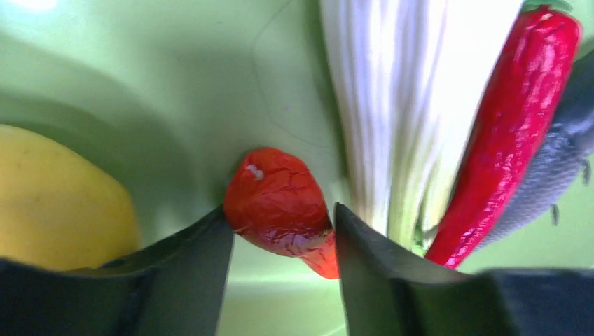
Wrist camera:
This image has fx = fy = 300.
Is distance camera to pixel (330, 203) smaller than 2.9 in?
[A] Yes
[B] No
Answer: [B] No
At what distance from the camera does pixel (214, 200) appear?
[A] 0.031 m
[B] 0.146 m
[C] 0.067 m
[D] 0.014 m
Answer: [B] 0.146 m
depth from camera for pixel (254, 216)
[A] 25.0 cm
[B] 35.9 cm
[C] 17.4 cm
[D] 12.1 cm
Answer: [D] 12.1 cm
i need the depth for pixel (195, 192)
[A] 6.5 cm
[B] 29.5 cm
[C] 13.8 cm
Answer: [C] 13.8 cm
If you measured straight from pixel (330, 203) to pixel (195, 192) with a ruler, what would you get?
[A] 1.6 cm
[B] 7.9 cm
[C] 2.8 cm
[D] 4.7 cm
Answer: [B] 7.9 cm
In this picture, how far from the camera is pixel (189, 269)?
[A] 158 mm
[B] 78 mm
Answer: [B] 78 mm
